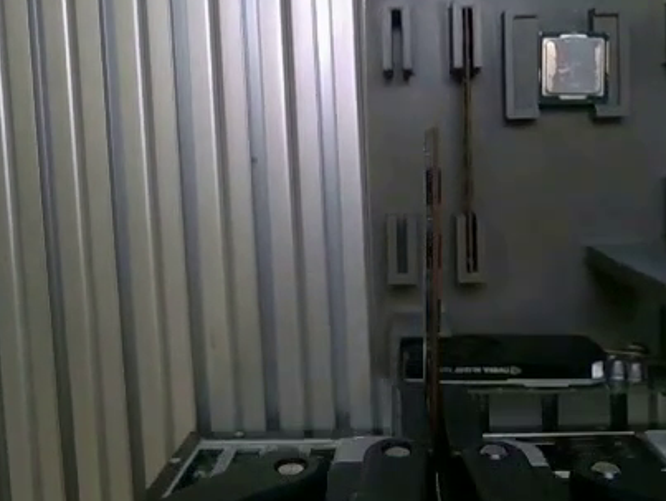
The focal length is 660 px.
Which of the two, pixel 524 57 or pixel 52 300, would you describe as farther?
pixel 52 300

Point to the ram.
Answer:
(433, 258)

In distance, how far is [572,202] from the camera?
34.2 centimetres

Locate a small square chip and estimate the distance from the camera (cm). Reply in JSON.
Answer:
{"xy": [572, 68], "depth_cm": 32.1}

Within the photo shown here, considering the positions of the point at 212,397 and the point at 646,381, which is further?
the point at 212,397

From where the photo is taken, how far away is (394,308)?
0.360 meters

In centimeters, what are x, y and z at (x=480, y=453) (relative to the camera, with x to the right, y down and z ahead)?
(2.6, 3.6, 11.7)

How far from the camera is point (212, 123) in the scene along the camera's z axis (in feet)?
1.187

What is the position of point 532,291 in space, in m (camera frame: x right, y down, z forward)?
(0.109, 0.022, 0.350)

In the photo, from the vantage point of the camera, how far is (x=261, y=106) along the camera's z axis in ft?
1.176

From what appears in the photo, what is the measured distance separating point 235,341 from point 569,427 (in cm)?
19.5

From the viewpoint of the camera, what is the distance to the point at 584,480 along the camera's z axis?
0.103 meters

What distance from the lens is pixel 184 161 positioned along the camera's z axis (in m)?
0.366

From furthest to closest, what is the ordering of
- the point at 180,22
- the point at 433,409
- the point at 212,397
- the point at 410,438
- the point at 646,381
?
the point at 212,397 → the point at 180,22 → the point at 646,381 → the point at 433,409 → the point at 410,438

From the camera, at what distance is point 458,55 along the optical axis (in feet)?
1.037

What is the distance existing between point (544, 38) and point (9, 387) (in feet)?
1.162

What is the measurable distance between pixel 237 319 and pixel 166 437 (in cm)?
8.0

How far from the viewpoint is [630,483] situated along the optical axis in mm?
100

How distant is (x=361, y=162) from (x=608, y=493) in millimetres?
272
